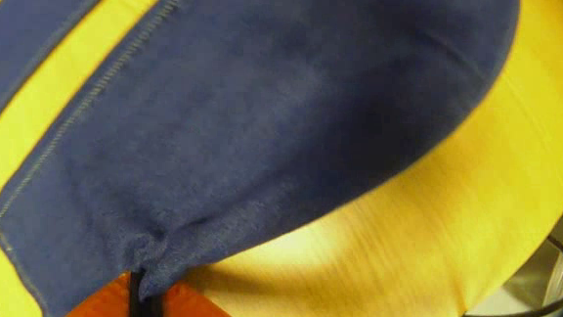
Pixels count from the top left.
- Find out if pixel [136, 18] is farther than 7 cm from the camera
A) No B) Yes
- B) Yes
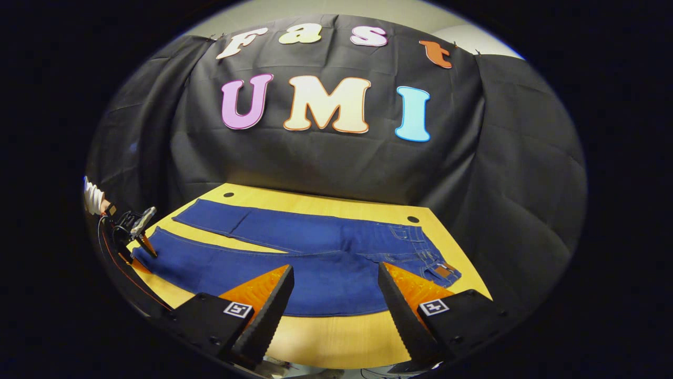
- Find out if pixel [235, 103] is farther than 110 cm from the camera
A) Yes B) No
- B) No
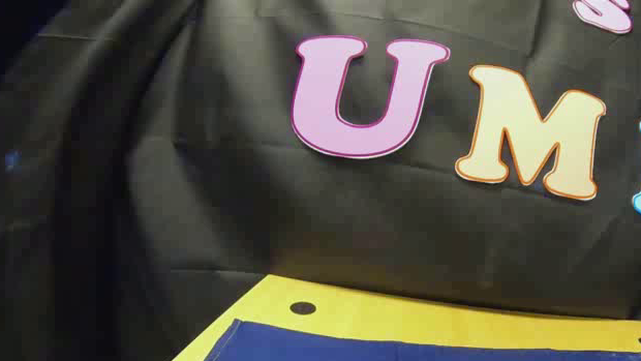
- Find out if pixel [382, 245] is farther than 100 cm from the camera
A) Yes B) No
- B) No
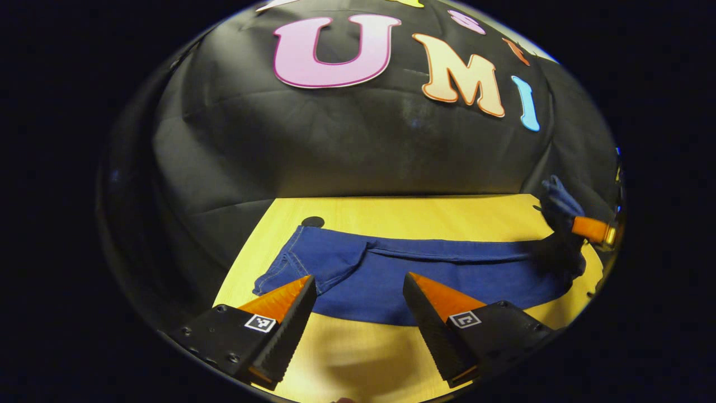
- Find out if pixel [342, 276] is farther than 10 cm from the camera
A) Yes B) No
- A) Yes
